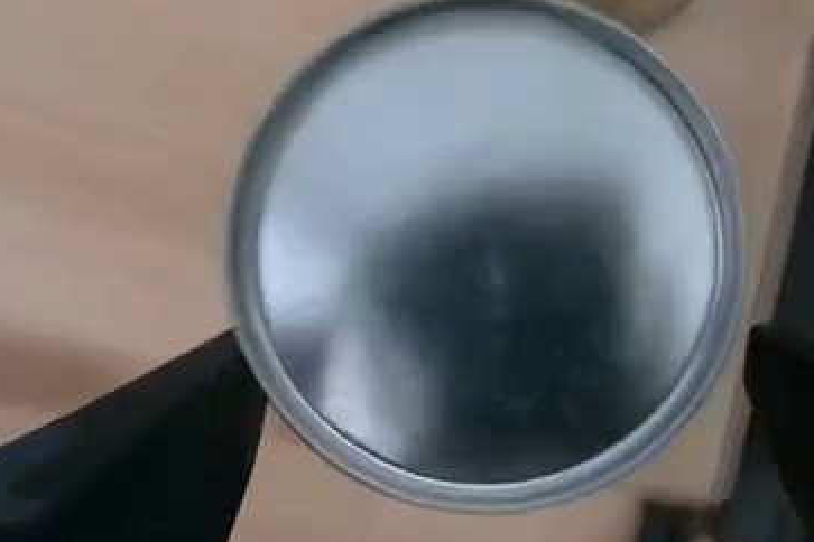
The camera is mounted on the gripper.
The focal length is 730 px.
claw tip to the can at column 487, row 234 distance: 2.3 cm
